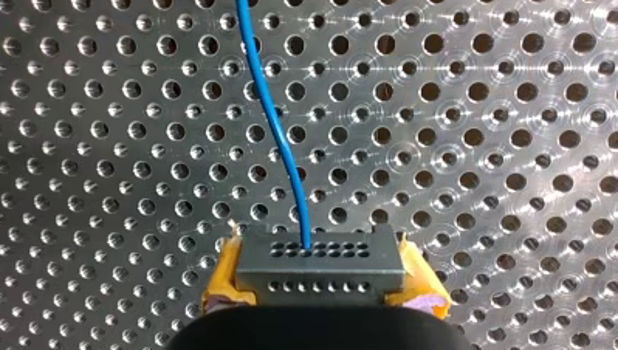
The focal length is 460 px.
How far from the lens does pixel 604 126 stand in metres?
0.200

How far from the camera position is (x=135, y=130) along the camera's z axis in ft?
0.778

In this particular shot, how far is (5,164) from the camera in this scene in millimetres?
253

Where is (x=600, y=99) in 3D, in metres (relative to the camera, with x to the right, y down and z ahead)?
(0.123, -0.032, 0.198)

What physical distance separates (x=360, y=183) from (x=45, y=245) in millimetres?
178

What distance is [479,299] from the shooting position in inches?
9.07

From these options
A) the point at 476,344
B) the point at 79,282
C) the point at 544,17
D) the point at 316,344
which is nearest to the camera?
the point at 316,344

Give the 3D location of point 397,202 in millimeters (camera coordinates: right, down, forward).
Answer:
(43, 13, 225)

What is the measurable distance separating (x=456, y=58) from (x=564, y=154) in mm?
64

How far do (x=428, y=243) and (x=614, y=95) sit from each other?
101 mm

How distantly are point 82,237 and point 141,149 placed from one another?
0.219ft

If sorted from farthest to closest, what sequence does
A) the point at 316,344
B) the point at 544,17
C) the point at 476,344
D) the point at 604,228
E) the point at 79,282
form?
the point at 79,282
the point at 476,344
the point at 604,228
the point at 544,17
the point at 316,344

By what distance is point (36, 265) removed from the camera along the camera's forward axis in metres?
0.266

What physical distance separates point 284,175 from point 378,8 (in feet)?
0.285

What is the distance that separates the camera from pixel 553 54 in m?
0.196

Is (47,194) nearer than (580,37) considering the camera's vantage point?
No

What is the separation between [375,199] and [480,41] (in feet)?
0.273

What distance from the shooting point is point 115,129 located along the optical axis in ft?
0.771

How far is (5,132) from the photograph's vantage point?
24.5 centimetres

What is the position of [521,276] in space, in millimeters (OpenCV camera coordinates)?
(102, 49, 224)

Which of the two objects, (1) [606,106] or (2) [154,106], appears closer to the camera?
(1) [606,106]

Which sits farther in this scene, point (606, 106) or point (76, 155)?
point (76, 155)

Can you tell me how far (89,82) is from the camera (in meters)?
0.231
